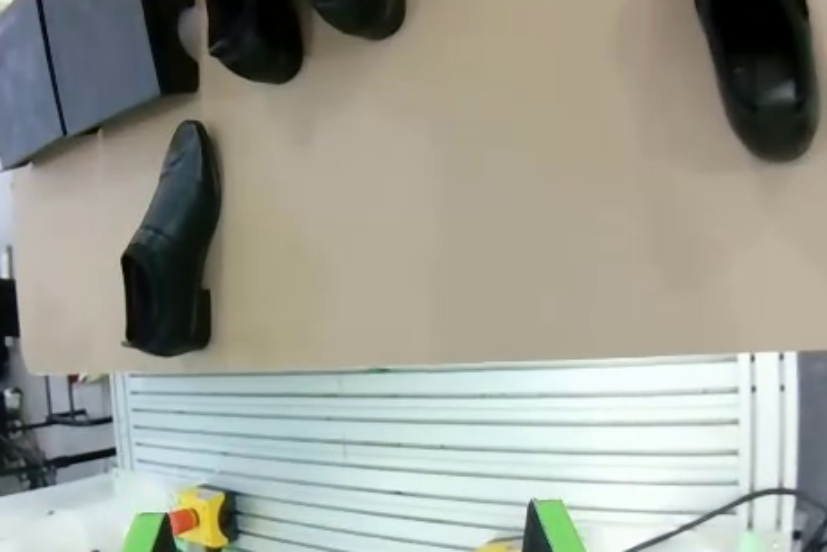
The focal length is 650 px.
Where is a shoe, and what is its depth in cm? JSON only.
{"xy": [162, 263], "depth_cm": 67.8}
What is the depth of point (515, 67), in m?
0.510
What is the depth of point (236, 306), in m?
0.728
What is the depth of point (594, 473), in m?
0.630
